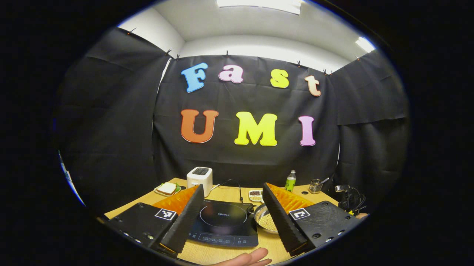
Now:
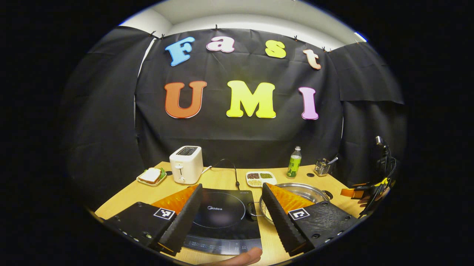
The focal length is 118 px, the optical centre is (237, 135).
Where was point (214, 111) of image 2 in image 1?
[223, 138]
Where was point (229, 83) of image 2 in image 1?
[237, 114]
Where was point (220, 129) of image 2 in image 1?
[228, 154]
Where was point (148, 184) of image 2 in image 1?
[165, 195]
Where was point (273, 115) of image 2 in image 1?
[274, 143]
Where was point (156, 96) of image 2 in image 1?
[172, 120]
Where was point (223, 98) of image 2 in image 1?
[232, 127]
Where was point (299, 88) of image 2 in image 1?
[299, 118]
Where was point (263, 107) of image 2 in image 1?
[266, 136]
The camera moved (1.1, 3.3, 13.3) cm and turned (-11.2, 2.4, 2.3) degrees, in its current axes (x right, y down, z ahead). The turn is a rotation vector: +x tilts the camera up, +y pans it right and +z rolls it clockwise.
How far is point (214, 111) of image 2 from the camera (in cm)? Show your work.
Same point in image 1: (223, 138)
Lens distortion: small
With the camera's turn undone = (223, 138) rotated by (11.2, -2.4, -2.3) degrees = (217, 115)
Parallax in y = 115 - 111 = 4 px, too small to triangulate
Depth by eye ≈ 73.3 cm
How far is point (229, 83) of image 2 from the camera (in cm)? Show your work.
Same point in image 1: (237, 114)
Lens distortion: too large to triangulate
Depth by eye ≈ 72.0 cm
